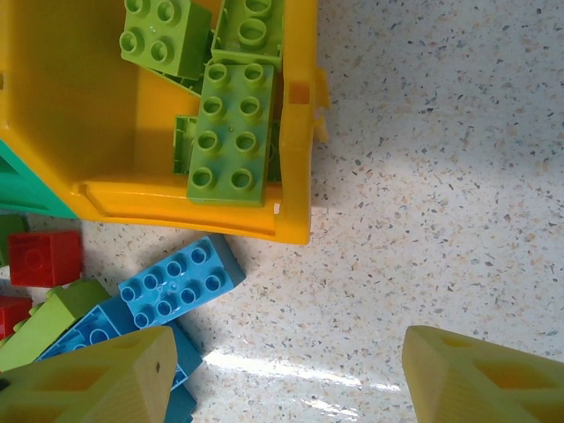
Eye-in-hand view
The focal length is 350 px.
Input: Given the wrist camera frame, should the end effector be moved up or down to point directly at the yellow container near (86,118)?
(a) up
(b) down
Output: (a)
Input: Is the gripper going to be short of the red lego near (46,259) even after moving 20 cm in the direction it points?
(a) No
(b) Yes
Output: (a)
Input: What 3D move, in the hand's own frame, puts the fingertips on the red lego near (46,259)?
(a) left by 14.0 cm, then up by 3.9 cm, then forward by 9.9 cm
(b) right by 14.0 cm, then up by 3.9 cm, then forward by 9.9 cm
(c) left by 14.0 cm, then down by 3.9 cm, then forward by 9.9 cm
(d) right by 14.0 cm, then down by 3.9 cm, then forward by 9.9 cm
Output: (c)
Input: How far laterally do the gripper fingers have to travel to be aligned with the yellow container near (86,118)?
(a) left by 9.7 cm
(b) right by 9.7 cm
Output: (a)
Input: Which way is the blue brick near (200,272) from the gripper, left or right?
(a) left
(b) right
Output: (a)
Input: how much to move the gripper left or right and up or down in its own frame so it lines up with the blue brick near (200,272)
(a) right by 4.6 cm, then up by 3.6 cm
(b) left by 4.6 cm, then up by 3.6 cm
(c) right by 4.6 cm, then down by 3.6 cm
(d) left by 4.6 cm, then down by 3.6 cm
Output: (d)
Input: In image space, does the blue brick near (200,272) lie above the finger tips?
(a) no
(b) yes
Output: (b)
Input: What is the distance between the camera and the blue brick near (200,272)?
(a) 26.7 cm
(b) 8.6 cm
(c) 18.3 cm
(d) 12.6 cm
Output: (c)
